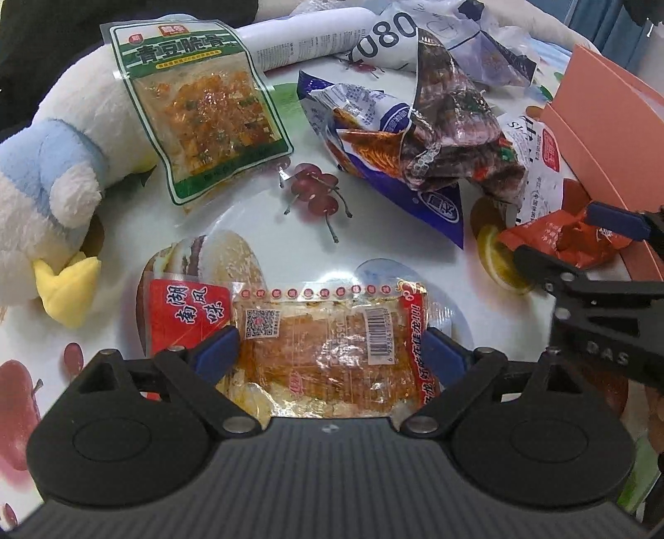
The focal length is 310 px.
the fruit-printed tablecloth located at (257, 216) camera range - 19.6 cm
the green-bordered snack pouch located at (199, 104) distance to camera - 16.8 cm
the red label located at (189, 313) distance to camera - 15.7 cm
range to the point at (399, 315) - 15.9 cm
